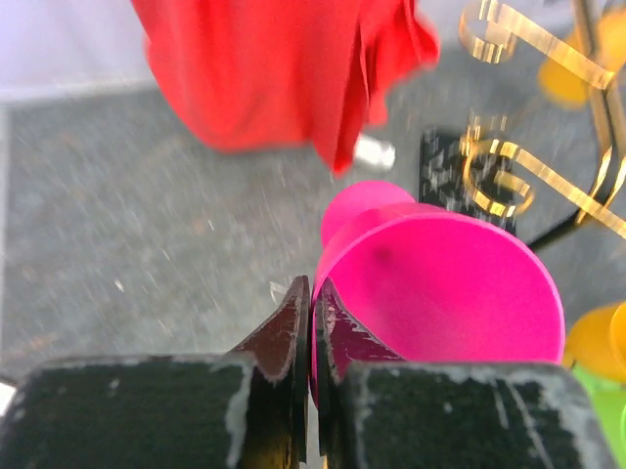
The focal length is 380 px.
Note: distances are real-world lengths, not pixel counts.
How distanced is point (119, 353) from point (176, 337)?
0.071 m

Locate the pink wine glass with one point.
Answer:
[440, 283]

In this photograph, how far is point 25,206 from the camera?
53.5 cm

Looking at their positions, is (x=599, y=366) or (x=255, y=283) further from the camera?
(x=255, y=283)

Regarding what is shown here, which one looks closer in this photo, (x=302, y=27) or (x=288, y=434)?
(x=288, y=434)

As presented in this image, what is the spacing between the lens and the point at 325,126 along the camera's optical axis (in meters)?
0.459

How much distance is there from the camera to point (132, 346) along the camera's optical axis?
1.576 feet

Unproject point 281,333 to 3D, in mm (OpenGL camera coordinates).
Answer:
(-9, -23, -90)

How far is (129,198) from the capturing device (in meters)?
0.549

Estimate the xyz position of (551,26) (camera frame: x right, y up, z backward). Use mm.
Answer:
(447, 399, -726)

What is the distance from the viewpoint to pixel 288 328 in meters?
0.093

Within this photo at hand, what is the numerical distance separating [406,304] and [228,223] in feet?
1.327

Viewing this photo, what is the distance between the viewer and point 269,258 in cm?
53.1

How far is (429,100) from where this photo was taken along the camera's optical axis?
64.4 cm

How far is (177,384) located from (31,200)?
64.6 cm

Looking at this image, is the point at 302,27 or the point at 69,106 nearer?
the point at 302,27

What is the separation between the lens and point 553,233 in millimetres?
346

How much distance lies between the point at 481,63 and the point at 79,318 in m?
0.756
